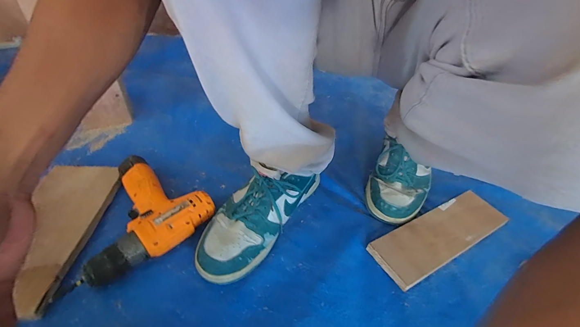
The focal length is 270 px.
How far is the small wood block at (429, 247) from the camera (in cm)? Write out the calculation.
Edges: (383, 270), (486, 201)
Real span: about 20.4 cm
Span in pixels = sqrt((486 - 383)^2 + (270 - 201)^2) = 124 px
Depth = focal length * real span / span in pixels = 270 * 20.4 / 124 = 44.4 cm
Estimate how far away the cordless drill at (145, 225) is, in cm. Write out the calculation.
Edges: (131, 154), (58, 297)
Real span: about 25.2 cm
Span in pixels = sqrt((131 - 58)^2 + (297 - 154)^2) = 161 px
Depth = focal length * real span / span in pixels = 270 * 25.2 / 161 = 42.3 cm
